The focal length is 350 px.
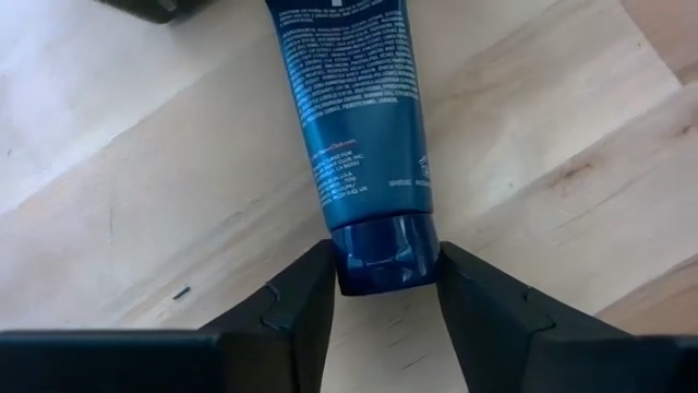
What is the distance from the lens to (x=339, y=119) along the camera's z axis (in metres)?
0.099

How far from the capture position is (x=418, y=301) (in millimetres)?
117

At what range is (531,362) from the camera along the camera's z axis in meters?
0.057

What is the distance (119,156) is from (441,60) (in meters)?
0.119

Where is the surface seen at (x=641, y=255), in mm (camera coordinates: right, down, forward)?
(92, 18, 111)

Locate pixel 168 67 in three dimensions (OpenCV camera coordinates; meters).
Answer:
(-0.066, -0.048, 0.126)

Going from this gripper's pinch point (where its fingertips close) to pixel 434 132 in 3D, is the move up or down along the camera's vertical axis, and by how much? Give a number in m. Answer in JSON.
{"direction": "up", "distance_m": 0.041}

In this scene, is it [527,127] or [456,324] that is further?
[527,127]

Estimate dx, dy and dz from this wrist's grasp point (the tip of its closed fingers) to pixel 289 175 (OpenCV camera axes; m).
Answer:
(-0.031, -0.027, 0.012)

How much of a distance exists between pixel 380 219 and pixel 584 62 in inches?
3.39

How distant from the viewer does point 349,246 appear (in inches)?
3.79

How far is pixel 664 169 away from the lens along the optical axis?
0.363ft

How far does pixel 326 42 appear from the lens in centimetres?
10.1

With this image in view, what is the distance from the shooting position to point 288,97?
122 millimetres

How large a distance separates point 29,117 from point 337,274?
131mm

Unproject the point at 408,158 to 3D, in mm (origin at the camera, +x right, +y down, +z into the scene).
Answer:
(16, -11, 98)

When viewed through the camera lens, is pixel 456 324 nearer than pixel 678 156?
Yes

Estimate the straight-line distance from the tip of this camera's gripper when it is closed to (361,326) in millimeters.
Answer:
26

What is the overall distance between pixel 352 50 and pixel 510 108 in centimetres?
5.6

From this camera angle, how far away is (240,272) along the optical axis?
12.2 cm

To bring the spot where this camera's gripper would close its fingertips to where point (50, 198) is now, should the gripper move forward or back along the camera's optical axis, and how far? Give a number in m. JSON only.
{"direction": "forward", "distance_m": 0.019}

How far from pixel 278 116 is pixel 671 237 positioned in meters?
0.133

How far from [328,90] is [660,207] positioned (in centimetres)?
11.0

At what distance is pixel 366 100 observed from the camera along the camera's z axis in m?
0.098

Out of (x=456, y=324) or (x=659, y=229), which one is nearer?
(x=456, y=324)
